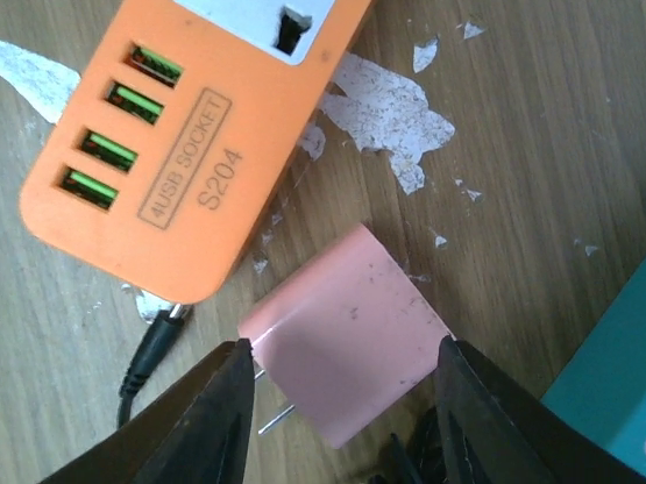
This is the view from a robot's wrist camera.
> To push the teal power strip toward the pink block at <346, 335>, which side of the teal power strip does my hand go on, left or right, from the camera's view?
Right.
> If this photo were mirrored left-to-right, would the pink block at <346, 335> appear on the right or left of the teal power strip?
Right.
